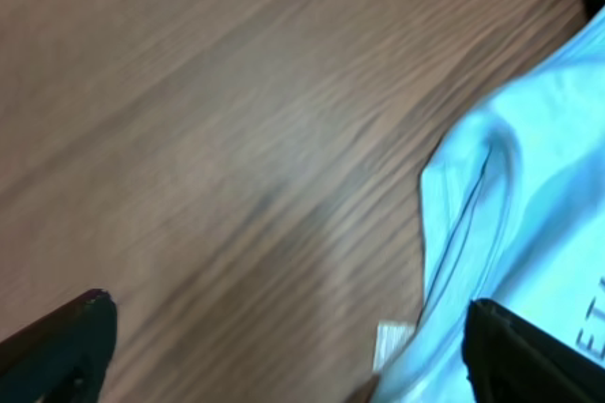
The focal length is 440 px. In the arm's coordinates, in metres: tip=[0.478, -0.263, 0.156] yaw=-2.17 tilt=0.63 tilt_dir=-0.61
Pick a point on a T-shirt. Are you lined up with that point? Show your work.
T-shirt: at (574, 196)
Going straight down, the gripper lands at: (289, 266)
Offset right in the image ~ 0.153 m
Offset up in the image ~ 0.039 m
Image right, in the arm's axes = (cos(yaw), sin(yaw)) = (cos(-2.17), sin(-2.17)) = (-0.564, -0.826)
Image up, in the arm's axes = (-sin(yaw), cos(yaw)) = (0.826, -0.564)
Move = offset right * image right + offset up * image up = 0.153 * (-0.564, -0.826) + 0.039 * (0.826, -0.564) = (-0.054, -0.148) m
New position = tip + move = (0.478, -0.263) + (-0.054, -0.148) = (0.424, -0.411) m
Distance to move = sqrt((-0.054)**2 + (-0.148)**2) = 0.158 m
Lined up (within 0.02 m)? 0.158 >= 0.02, so no
